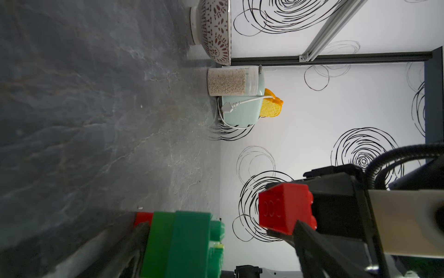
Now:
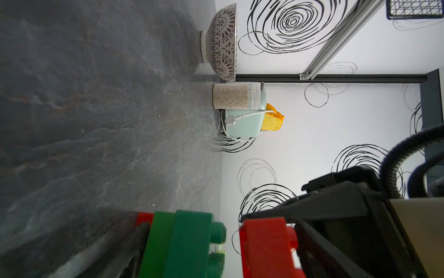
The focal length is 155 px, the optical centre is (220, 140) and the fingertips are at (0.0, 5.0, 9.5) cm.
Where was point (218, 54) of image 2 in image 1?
[210, 34]
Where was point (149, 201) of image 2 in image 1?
[134, 205]
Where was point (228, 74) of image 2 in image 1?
[222, 56]
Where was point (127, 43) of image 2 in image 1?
[84, 14]
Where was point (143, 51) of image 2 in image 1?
[111, 25]
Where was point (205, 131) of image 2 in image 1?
[200, 121]
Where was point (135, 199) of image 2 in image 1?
[114, 206]
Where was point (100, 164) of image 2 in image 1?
[56, 173]
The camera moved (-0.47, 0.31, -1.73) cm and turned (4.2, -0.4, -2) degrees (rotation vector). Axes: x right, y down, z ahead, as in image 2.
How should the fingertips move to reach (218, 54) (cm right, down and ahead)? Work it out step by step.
In image 1: (210, 34)
Lens distortion: small
Corrected for the turn = (210, 34) rotated by (-4.2, 0.4, 2) degrees = (215, 50)
Disparity in y = 50 − 54 = -4 px, too small to triangulate
Depth by eye ≈ 24.8 cm
Right of the camera ≈ -0.3 cm
Down from the camera ≈ -12.8 cm
From the fingertips = (right, down, depth) − fingertips = (-0.3, -12.8, 24.8) − (0.0, 5.0, 9.5) = (-0.3, -17.8, 15.3) cm
If I closed now, would that point be between the fingertips? no
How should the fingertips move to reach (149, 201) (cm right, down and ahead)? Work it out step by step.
In image 1: (134, 205)
Lens distortion: small
Corrected for the turn = (134, 205) rotated by (-4.2, 0.4, 2) degrees = (130, 215)
Disparity in x = 130 − 149 = -19 px
Pixels from centre = 130 − 220 = -90 px
Depth = (focal length × move right − pixels from centre × move ahead) ÷ disparity = (155 × (-0.47) − (-90) × (-1.73)) ÷ (-19) = (-72.85 − 155.7) ÷ (-19) = -228.55 ÷ (-19) = 12.0 cm
Right of the camera ≈ -5.5 cm
Down from the camera ≈ 4.5 cm
From the fingertips = (right, down, depth) − fingertips = (-5.5, 4.5, 12.0) − (0.0, 5.0, 9.5) = (-5.5, -0.5, 2.5) cm
If I closed now, would that point be between the fingertips? no
